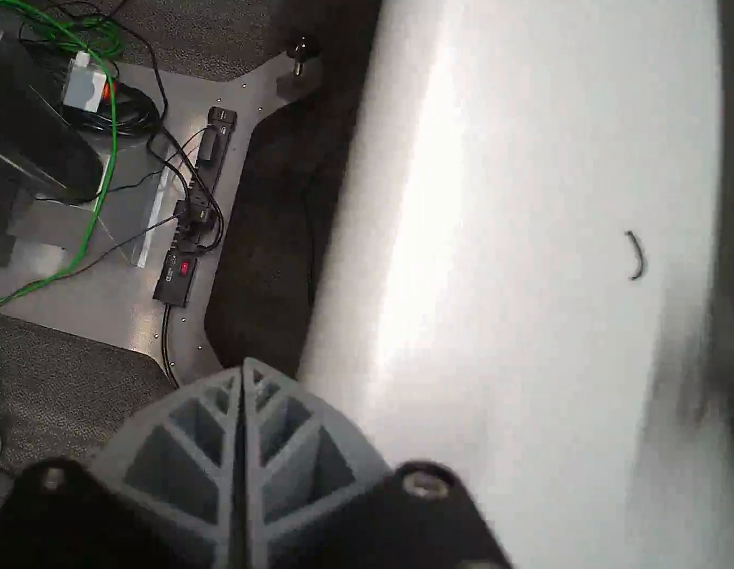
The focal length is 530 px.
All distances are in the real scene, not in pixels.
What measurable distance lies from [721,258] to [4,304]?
3.393 feet

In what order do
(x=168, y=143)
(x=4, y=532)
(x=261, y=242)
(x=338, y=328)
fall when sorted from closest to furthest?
(x=4, y=532) → (x=338, y=328) → (x=168, y=143) → (x=261, y=242)

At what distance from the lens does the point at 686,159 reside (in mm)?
177

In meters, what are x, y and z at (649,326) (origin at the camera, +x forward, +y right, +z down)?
(0.170, 0.086, 0.013)

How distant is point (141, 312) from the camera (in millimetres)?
897

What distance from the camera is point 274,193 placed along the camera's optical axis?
3.277 ft

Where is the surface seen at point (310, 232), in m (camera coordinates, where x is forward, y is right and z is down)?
(1.004, -0.100, -0.097)

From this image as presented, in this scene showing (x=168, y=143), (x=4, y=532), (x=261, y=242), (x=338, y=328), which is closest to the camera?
(x=4, y=532)

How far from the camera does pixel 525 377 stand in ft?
0.531

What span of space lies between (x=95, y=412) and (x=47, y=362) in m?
0.138

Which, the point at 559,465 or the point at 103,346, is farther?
the point at 103,346

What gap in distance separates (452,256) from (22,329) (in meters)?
1.020

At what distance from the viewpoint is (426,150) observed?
16.3 centimetres

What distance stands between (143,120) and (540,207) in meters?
0.865

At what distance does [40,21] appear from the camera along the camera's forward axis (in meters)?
0.801

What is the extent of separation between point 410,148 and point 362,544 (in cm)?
12.0

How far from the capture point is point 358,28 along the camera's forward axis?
1.063 m

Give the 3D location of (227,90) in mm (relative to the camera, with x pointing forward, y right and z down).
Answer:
(975, -263, -382)

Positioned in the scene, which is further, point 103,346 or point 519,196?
point 103,346

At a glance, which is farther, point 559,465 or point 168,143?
point 168,143

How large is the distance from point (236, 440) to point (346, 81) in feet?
3.432

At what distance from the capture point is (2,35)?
645mm

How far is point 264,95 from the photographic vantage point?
38.92 inches
